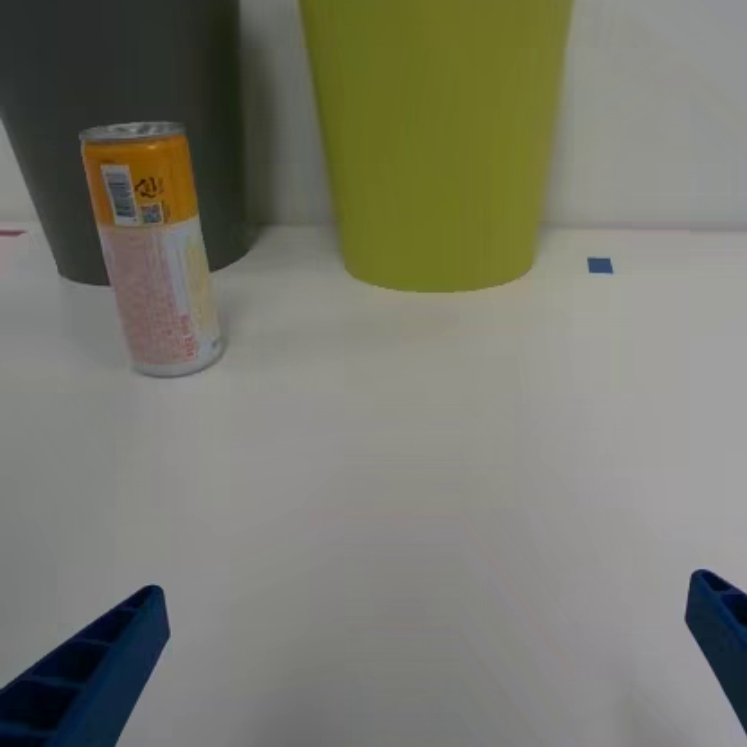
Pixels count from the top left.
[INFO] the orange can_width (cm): 5.0
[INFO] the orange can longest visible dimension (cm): 13.5
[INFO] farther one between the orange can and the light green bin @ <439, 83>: light green bin
